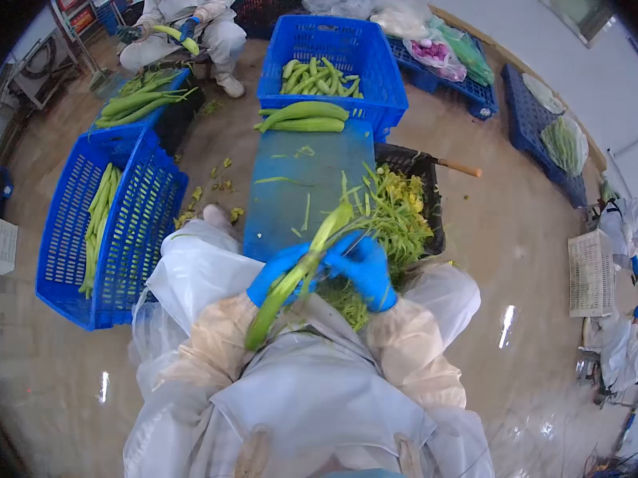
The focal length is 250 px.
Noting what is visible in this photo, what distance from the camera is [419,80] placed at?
3.681 feet

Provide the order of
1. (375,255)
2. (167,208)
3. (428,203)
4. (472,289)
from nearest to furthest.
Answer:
(375,255) < (472,289) < (428,203) < (167,208)

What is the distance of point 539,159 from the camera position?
1.096m

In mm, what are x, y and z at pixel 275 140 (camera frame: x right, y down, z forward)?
(-128, -288, 664)

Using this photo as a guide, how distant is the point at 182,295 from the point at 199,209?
633 millimetres

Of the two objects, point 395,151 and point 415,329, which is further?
point 395,151

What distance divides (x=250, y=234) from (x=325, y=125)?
0.378m

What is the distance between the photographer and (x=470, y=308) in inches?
18.11

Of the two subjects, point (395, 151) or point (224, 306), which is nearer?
point (224, 306)

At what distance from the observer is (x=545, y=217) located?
1110mm

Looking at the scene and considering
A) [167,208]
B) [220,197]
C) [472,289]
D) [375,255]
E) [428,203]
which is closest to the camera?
[375,255]

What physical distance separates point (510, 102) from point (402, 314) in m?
1.884

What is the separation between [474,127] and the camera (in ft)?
3.711

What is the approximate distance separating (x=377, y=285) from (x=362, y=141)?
0.510 meters

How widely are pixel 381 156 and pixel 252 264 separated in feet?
1.876

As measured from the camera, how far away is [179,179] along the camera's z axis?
2.935ft

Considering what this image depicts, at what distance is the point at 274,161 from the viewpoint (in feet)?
2.160

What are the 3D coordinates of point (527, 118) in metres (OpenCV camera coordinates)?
(1.489, -0.912, 1.121)

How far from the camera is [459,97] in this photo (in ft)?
3.700

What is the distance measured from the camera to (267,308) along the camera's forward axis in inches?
14.00

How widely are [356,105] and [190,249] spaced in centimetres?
63.4

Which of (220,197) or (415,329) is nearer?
(415,329)

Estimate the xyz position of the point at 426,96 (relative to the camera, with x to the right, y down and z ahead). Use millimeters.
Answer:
(626, -858, 1176)
